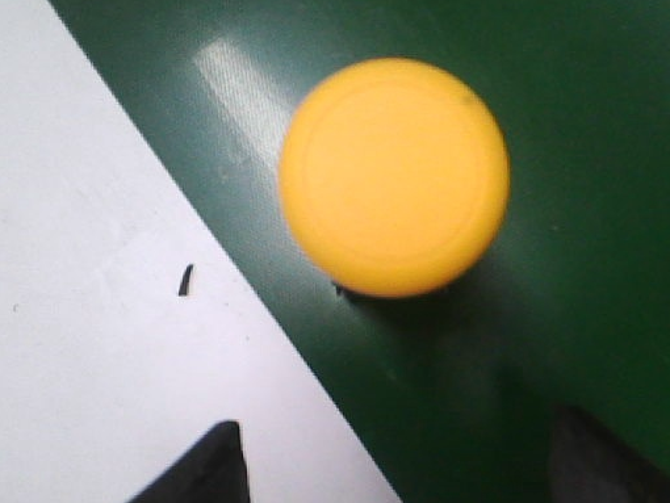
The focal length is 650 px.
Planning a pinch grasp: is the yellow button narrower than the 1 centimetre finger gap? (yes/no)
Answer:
no
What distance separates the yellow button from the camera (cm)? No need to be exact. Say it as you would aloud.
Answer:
eight centimetres
